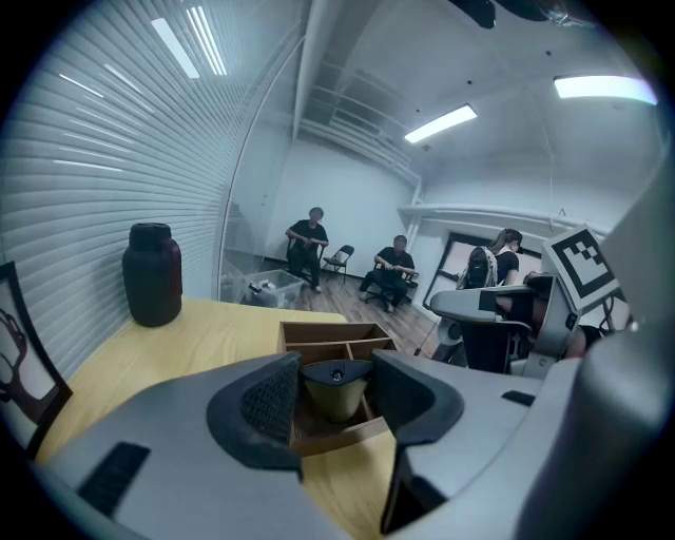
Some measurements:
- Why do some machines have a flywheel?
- A flywheel stores rotational energy and helps keep the machine's speed steady.
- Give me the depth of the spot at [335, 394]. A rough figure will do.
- Around 0.1 m.
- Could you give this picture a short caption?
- Gripper over a desktop organiser in an office
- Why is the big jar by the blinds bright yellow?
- It isn't yellow; it's dark, nearly black.
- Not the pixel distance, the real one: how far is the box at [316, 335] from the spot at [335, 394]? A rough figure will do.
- Around 0.2 m.
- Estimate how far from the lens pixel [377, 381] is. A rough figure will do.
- Around 0.1 m.
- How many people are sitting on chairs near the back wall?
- Two people are sitting there.
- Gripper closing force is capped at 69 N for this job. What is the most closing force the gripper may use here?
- 69 N
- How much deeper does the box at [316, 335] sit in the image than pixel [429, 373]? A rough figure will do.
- Around 0.2 m.
